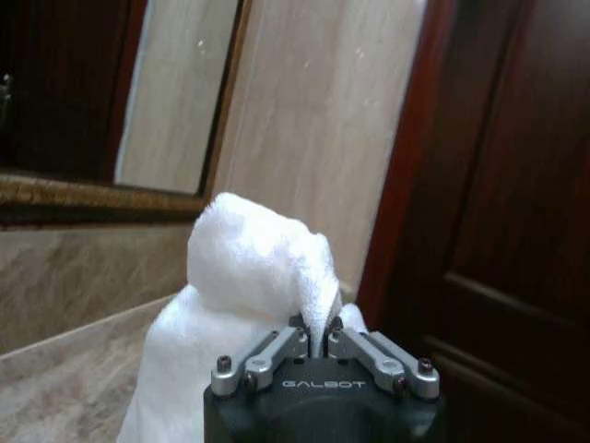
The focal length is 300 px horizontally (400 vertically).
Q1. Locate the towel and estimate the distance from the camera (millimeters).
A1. x=249, y=305, 203mm

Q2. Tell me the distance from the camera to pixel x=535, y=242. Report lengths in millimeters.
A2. 661mm

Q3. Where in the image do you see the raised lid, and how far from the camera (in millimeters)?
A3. not in this picture

